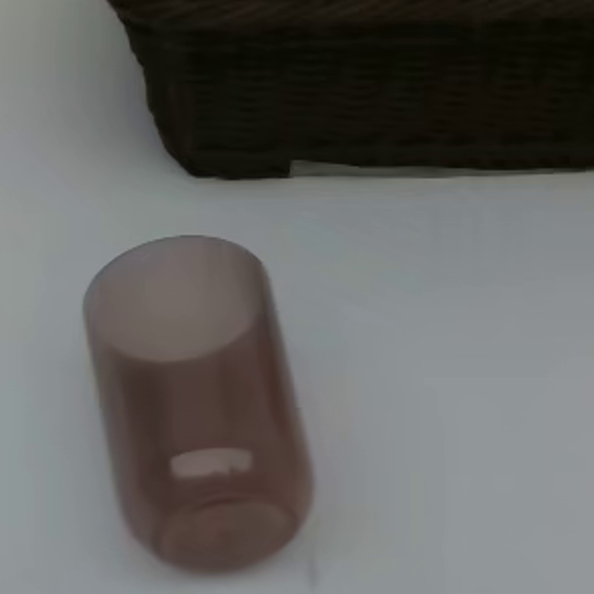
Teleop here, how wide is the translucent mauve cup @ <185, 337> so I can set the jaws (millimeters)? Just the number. 64
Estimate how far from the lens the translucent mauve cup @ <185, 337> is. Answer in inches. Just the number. 16.2
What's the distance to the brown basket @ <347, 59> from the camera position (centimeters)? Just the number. 48.1
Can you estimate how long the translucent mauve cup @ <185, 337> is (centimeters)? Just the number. 11.8
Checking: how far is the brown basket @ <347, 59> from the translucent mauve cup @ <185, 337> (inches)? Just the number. 5.9
